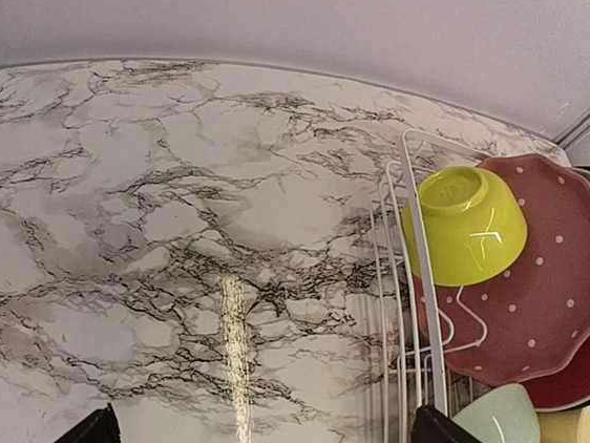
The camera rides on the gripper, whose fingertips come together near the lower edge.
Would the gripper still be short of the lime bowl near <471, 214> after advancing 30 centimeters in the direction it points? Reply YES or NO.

NO

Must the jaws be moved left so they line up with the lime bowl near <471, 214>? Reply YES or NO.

NO

